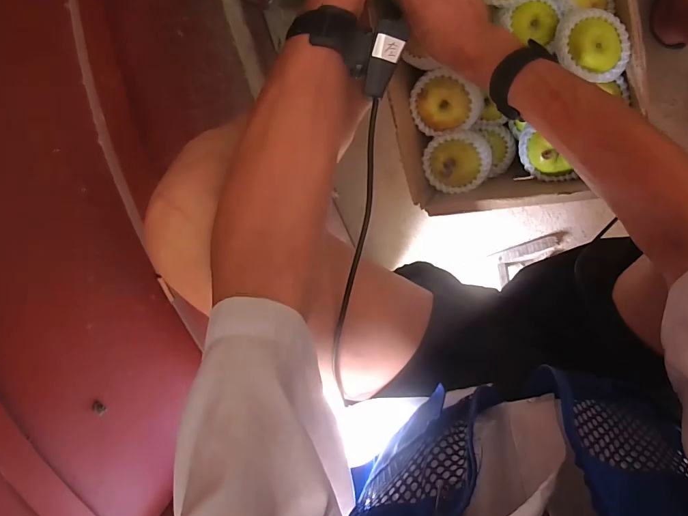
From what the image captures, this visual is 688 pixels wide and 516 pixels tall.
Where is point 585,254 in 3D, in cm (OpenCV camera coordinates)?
(26.1, -0.1, 40.4)

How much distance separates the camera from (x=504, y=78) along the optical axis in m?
0.30

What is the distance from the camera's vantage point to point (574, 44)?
326 mm

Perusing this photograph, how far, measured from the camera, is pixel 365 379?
0.41m

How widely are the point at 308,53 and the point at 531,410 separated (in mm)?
300

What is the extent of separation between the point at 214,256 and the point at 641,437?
0.31 meters

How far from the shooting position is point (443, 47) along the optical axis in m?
0.34

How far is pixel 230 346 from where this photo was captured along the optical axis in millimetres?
237

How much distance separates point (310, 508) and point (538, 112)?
0.32 metres

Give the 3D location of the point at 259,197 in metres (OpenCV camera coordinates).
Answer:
(-0.058, -0.039, 0.275)

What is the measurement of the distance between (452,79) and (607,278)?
0.911 ft

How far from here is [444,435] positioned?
0.26m

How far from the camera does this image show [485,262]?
714 millimetres

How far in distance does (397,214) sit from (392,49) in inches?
18.86

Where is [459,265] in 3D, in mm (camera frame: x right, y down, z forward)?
(203, 14, 723)

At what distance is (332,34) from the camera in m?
0.28

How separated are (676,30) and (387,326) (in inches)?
21.54

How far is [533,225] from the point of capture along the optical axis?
662 mm
